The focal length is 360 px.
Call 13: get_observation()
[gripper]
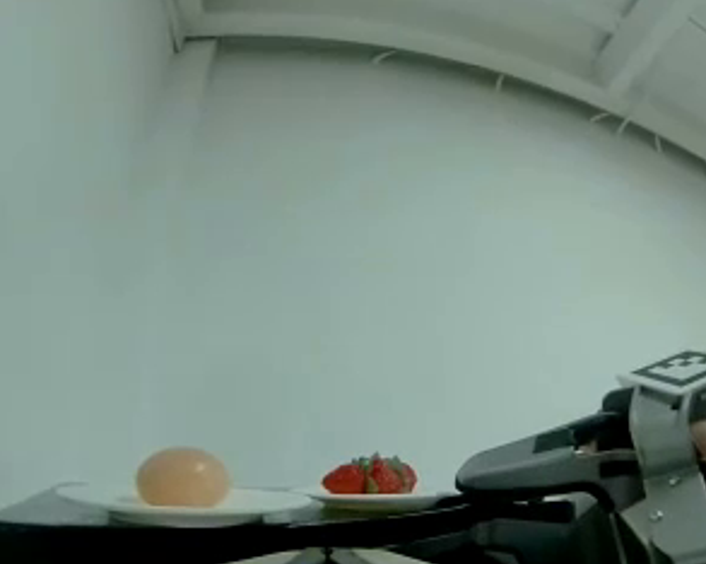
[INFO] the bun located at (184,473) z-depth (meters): 0.169
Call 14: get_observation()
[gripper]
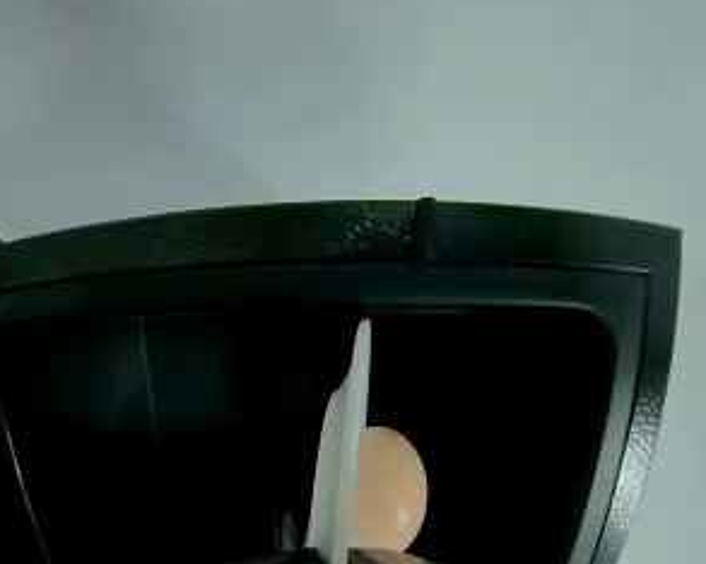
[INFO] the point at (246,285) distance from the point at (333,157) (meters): 0.529
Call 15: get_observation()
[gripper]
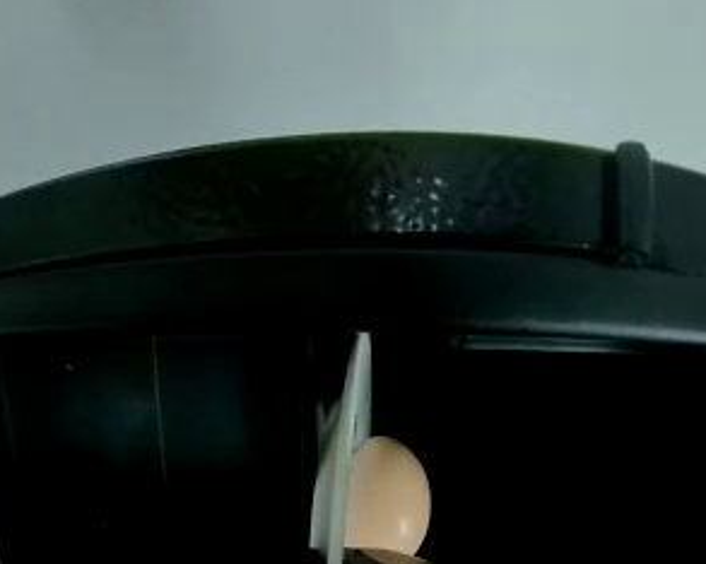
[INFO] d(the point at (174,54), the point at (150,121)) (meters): 0.095
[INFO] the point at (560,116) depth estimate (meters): 0.464
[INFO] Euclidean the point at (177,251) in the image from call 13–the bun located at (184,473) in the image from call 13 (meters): 0.987
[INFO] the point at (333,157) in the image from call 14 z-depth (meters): 0.610
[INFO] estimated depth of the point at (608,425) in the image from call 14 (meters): 0.124
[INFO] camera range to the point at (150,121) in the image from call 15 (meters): 0.450
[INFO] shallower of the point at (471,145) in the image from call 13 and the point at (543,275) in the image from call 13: point at (543,275) in the image from call 13
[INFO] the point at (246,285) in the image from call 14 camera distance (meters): 0.123
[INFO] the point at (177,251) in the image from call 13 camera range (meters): 1.035
